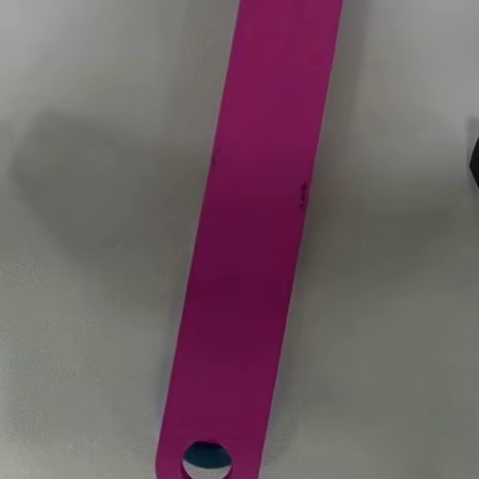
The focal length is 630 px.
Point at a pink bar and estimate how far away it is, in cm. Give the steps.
Position in the image: (258, 184)
Endpoints: (210, 171), (309, 189)
Size in the image = √((309 − 210)² + (189 − 171)²) = 101 px
Physical size ≈ 2.0 cm
Distance from the camera = focal length × physical size ÷ size in the image = 630 × 2.0 ÷ 101 = 12.5 cm
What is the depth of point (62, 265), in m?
0.139
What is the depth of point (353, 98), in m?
0.138
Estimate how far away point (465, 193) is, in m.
0.135
